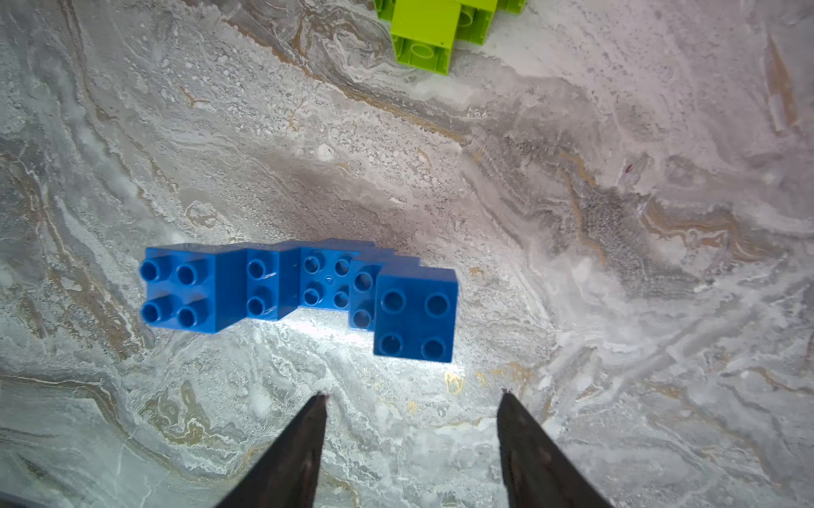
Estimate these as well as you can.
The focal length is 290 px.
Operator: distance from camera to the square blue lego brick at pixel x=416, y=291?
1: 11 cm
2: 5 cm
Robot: 1
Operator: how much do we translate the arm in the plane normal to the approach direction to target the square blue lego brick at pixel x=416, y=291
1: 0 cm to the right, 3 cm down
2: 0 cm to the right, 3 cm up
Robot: 2
